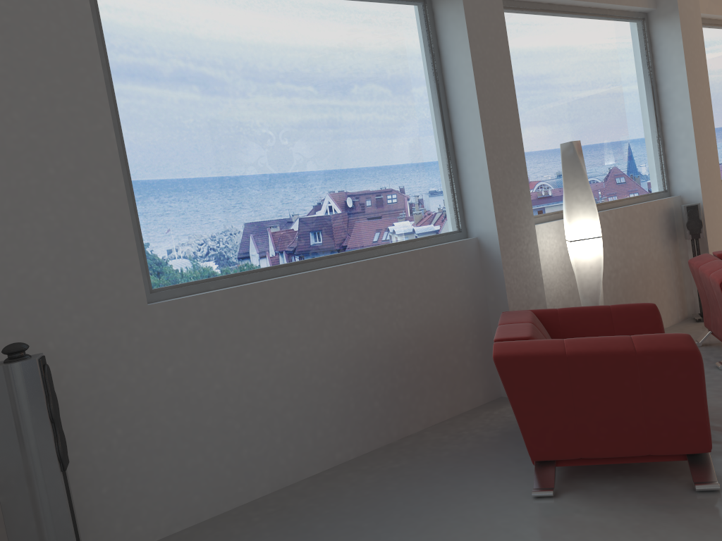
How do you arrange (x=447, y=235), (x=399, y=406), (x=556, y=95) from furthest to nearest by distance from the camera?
(x=556, y=95) → (x=447, y=235) → (x=399, y=406)

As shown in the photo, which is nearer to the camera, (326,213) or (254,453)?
(254,453)

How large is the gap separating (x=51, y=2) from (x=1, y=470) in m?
2.16

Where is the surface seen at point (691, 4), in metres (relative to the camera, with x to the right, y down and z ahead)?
(3.15, -2.53, 5.95)

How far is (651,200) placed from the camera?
600 centimetres

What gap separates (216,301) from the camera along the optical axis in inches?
135

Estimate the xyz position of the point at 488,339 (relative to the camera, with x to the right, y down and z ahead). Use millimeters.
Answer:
(940, 510, 4592)

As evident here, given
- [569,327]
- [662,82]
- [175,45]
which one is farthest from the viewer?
[662,82]

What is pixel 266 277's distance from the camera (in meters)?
3.72

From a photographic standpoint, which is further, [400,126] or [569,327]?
[400,126]

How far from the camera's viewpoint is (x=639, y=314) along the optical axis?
373cm

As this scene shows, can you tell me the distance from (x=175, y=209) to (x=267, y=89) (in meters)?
0.95

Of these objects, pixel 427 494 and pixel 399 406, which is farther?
pixel 399 406

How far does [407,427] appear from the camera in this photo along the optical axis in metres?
4.15

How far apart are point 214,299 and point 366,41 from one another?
2.06 meters

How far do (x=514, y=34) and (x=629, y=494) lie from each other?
364 centimetres

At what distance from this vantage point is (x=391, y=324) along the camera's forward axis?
4101 mm

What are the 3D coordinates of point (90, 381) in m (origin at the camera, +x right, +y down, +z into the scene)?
(-1.33, 0.54, 3.07)

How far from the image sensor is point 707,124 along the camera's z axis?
6051 millimetres

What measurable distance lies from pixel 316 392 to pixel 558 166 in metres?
2.94

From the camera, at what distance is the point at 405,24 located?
4413 millimetres

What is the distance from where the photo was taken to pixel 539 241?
16.2 feet

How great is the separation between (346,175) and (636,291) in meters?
3.12
